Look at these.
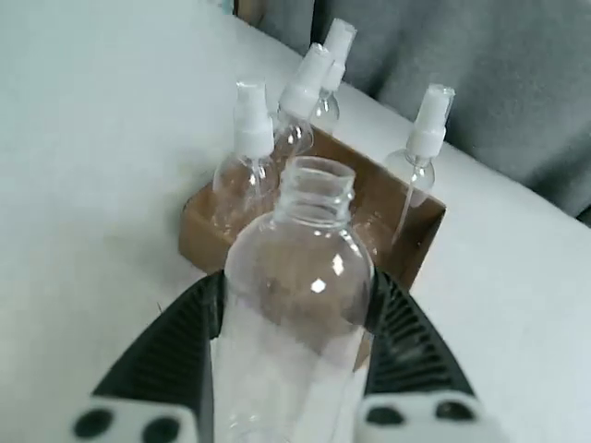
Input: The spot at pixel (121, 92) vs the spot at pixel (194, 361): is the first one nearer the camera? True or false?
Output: false
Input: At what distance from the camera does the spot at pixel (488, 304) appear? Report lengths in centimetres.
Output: The depth is 34.2 cm.
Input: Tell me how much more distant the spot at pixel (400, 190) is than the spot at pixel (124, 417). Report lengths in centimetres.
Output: 23.4 cm, approximately.
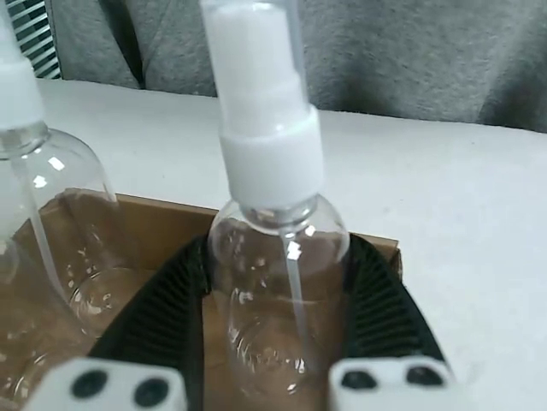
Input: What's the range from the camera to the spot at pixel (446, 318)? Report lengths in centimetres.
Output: The camera is 17.3 cm from the spot at pixel (446, 318).
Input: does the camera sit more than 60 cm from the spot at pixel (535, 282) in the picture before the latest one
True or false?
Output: false
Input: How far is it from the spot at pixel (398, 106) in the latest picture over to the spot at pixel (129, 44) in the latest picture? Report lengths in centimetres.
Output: Straight line: 23.2 cm.
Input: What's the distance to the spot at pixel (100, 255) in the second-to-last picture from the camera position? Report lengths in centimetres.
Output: 29.0 cm from the camera.
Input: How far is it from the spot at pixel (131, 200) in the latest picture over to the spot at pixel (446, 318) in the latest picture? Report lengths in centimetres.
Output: My estimate is 14.7 cm.
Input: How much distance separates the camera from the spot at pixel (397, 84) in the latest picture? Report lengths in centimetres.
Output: It's about 27.2 cm away.
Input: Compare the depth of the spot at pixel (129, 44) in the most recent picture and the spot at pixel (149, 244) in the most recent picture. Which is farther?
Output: The spot at pixel (129, 44) in the most recent picture is further.
